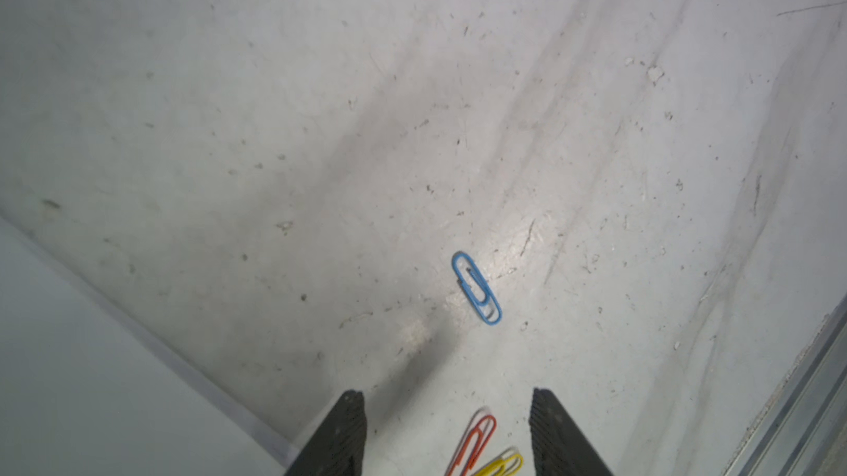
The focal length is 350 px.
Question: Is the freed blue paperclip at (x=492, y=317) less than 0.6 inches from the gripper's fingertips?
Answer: No

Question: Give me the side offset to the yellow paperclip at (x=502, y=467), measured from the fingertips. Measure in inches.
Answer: right 1

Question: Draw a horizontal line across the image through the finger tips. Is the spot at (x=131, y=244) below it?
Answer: No

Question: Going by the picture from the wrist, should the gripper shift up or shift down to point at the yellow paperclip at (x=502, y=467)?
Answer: down

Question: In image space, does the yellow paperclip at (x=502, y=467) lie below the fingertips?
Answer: Yes

